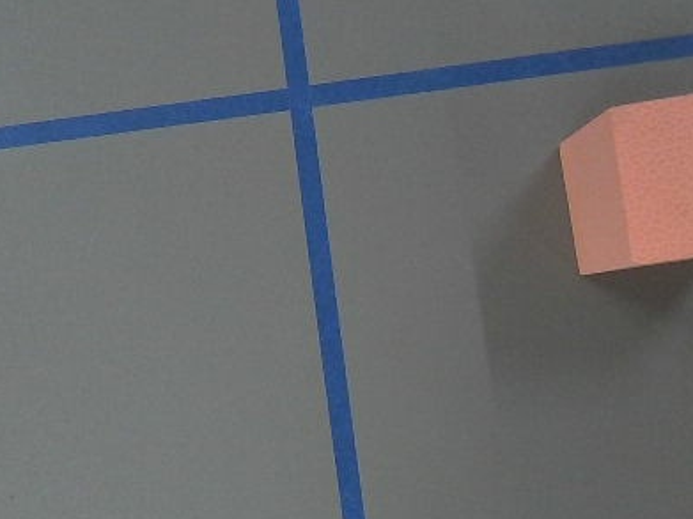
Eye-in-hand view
At what distance from the camera does the point at (132,454) appear?
Answer: about 37 centimeters
At what distance from the camera does the point at (59,154) appear?
Answer: about 38 centimeters
At what distance from the camera does the point at (615,41) appear?
Answer: about 39 centimeters
At what distance from the camera does the point at (355,316) appear?
Answer: about 37 centimeters
At what distance from the camera does the point at (210,440) appear?
Answer: about 37 centimeters
